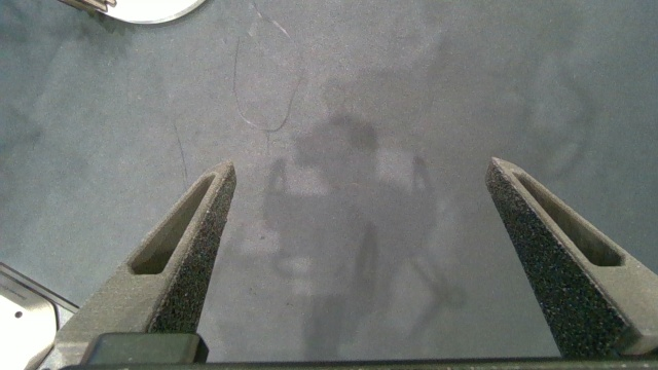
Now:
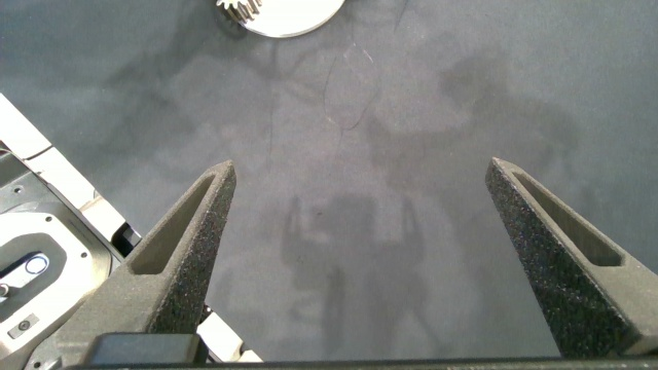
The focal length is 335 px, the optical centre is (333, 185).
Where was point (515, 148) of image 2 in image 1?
[487, 118]
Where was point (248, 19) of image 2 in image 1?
[107, 4]
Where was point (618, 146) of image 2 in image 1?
[615, 93]
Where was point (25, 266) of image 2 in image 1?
out of view
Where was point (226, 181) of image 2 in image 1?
on the gripper
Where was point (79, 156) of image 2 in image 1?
out of view
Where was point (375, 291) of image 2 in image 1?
[344, 312]
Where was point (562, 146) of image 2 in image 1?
[545, 105]
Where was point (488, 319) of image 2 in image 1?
[476, 320]
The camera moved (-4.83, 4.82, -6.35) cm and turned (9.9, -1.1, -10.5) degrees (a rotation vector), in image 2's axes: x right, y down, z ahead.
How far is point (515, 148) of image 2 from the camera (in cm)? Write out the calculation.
Match in image 1: (487, 118)
Lens distortion: small
With the camera's turn undone = (487, 118) rotated by (-9.9, 1.1, 10.5) degrees = (497, 206)
Shift in y = 206 − 148 = 58 px
Pixels from centre = 206 − 185 = 21 px
Depth = (focal length × move down − pixels from centre × move ahead) ÷ shift = (335 × 4.82 − 21 × (-6.35)) ÷ 58 = (1614.7 − (-133.35)) ÷ 58 = 1748.05 ÷ 58 = 30.1 cm
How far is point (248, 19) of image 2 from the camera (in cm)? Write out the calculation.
Match in image 1: (107, 4)
Lens distortion: small
With the camera's turn undone = (107, 4) rotated by (-9.9, 1.1, 10.5) degrees = (162, 41)
Shift in x = 162 − 248 = -86 px
Pixels from centre = 162 − 333 = -171 px
Depth = (focal length × move right − pixels from centre × move ahead) ÷ shift = (335 × (-4.83) − (-171) × (-6.35)) ÷ (-86) = (-1618.05 − 1085.85) ÷ (-86) = -2703.9 ÷ (-86) = 31.4 cm
